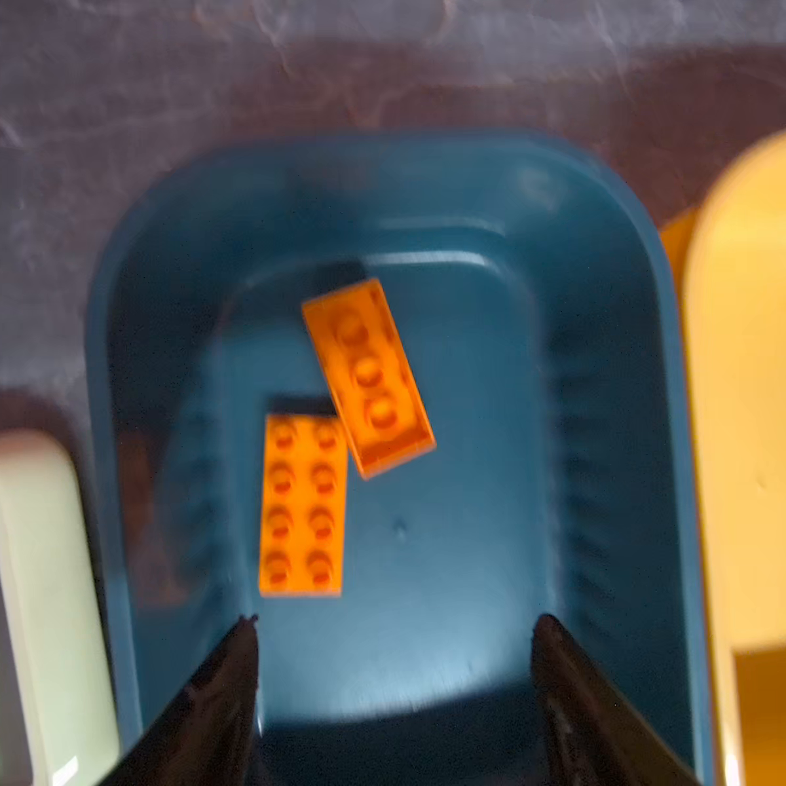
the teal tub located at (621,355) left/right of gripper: Right
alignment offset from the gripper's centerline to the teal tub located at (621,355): Right: 2.9 inches, then up: 1.2 inches
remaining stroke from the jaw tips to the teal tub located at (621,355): 2.9 inches
